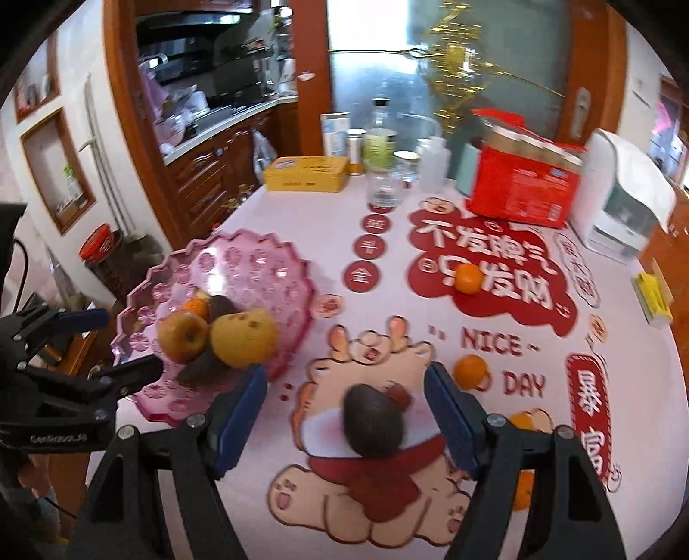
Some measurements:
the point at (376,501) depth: 0.195 metres.
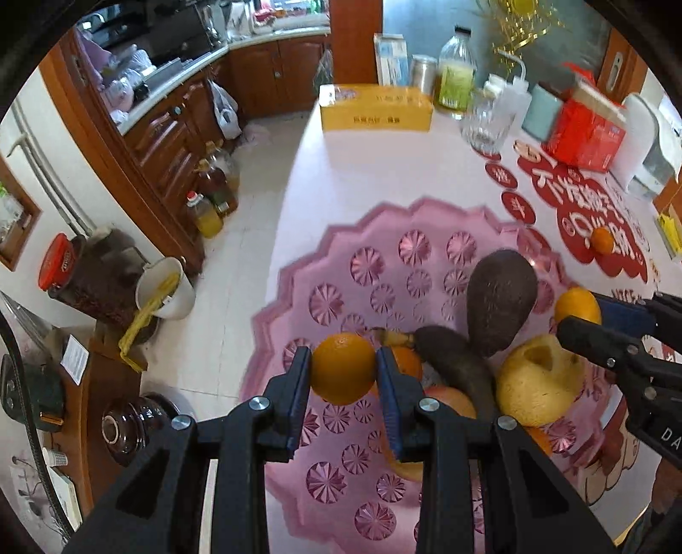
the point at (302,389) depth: 0.090 metres.
